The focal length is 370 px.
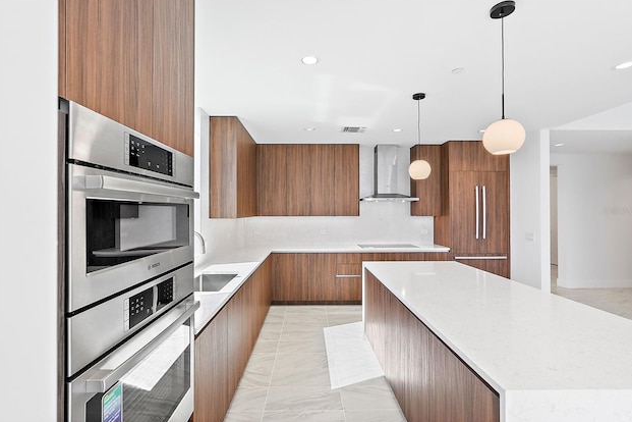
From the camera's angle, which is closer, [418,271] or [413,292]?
[413,292]

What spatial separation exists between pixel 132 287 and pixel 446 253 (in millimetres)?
5063

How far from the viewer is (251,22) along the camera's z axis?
207 centimetres

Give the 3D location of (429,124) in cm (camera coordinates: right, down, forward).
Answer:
(139, -105, 448)

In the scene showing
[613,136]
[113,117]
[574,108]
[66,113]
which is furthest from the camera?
[613,136]

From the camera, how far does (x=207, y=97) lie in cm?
337

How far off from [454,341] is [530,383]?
351 millimetres

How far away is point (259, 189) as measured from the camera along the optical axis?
18.3 feet

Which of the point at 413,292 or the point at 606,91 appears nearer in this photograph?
the point at 413,292

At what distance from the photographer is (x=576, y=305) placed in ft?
6.20

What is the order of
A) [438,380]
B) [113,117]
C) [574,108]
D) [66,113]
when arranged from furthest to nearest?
[574,108] → [438,380] → [113,117] → [66,113]

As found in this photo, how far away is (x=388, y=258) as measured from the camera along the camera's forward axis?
205 inches

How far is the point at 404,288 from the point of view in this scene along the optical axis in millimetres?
2341

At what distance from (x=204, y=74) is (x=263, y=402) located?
2.45 meters

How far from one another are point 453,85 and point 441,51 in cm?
72

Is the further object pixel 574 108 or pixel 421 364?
pixel 574 108

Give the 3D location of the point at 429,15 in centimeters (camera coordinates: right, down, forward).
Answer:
(62, -107, 202)

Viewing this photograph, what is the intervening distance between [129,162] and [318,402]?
223cm

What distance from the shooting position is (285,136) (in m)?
5.05

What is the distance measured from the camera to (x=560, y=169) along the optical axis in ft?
22.0

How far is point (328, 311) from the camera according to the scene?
488 cm

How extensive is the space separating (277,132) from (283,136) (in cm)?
26

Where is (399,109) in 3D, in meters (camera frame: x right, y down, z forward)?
(0.86, -1.05, 3.81)
